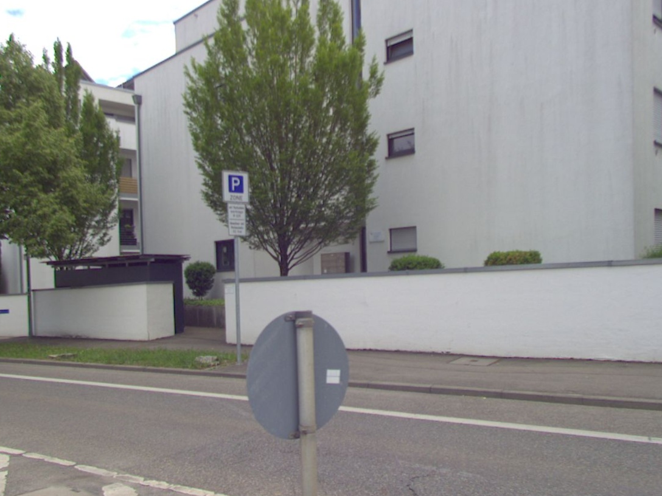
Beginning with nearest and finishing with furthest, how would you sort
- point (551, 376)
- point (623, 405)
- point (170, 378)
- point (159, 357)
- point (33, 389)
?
1. point (623, 405)
2. point (551, 376)
3. point (33, 389)
4. point (170, 378)
5. point (159, 357)

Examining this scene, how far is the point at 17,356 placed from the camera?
14.4m

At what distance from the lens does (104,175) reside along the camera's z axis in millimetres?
22429

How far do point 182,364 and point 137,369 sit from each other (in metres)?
1.10

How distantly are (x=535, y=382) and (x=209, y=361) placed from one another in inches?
233

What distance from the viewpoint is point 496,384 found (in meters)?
8.37

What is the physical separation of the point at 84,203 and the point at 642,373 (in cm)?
1488

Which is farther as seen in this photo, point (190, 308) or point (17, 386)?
point (190, 308)

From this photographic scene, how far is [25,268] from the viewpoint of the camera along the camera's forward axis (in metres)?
28.7

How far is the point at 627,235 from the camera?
1433 centimetres

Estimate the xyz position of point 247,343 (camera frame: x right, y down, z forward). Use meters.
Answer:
(-2.09, 2.31, 14.81)

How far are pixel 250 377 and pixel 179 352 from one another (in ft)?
10.6

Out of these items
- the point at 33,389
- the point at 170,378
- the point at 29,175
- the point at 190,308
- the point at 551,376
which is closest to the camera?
the point at 551,376

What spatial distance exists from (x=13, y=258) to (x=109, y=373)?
866 inches

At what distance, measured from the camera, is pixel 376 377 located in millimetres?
9453

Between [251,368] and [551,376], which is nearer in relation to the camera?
[551,376]

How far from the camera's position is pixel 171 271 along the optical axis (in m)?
18.3

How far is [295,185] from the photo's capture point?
14171mm

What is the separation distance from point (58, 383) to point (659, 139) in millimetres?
14629

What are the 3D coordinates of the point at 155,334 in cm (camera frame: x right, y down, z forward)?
(-516, 246, 1731)

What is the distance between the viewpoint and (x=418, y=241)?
1821 cm

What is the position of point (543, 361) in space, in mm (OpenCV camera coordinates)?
(3460, 1838, 10186)
